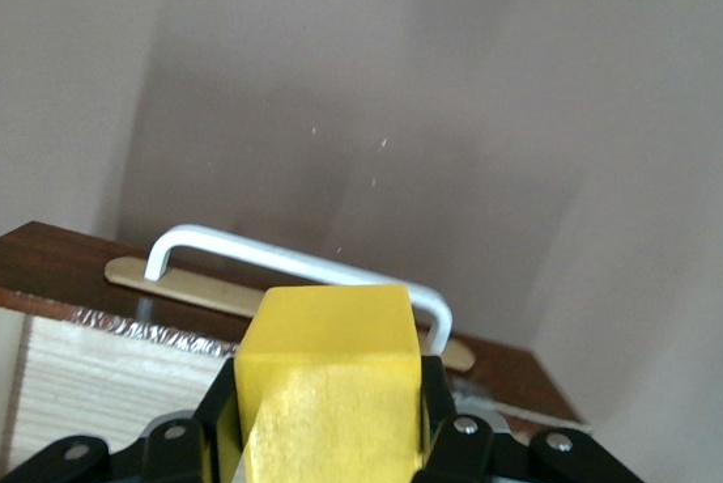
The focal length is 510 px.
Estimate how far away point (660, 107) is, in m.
0.403
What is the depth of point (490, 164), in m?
0.409
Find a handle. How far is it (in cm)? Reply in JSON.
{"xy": [275, 258], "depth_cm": 26.4}
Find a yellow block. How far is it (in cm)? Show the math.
Location: (327, 357)
Endpoints: (238, 396), (419, 396)
Size in the image = 419 - 238 = 181 px
Physical size ≈ 4.8 cm
Distance = focal length · physical size / size in the image = 510 · 4.8 / 181 = 13.5 cm
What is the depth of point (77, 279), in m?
0.247
